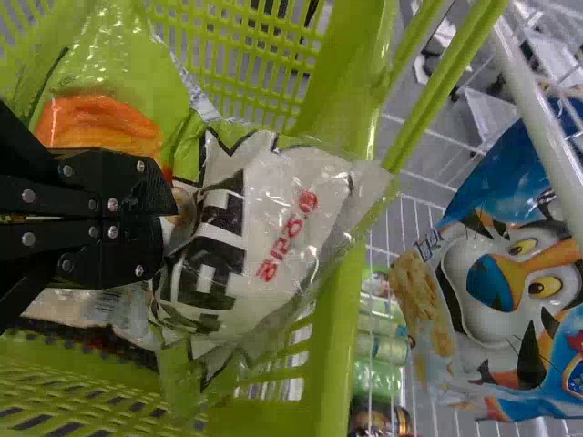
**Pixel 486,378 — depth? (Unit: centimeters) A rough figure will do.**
31

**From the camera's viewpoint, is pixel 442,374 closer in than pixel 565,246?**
No

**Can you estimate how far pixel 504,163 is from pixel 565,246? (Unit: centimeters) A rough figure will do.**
10

